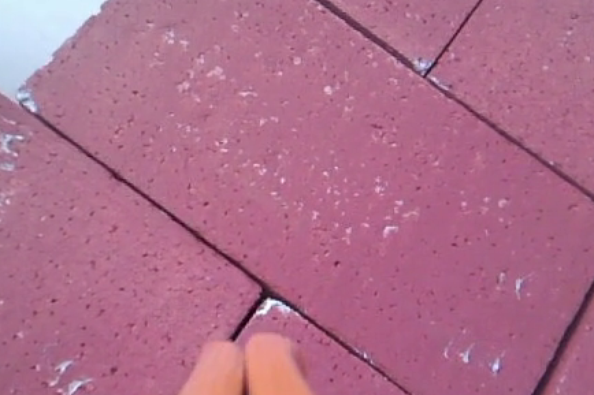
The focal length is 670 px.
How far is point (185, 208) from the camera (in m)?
0.27
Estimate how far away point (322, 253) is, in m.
0.27
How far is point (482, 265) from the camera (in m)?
0.28
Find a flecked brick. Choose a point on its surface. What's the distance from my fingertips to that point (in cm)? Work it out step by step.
Where the fingertips would meet: pixel (248, 390), depth ≈ 12.0 cm
Flecked brick: pixel (357, 192), depth ≈ 28.0 cm
Forward = object depth − fingertip depth = 28.0 − 12.0 = 16.0 cm
Right of the fingertips ≈ 4.5 cm
Down from the fingertips ≈ -4.0 cm
Total distance = √(forward² + right² + down²) = √(16.0² + 4.5² + (-4.0)²) = 17.1 cm
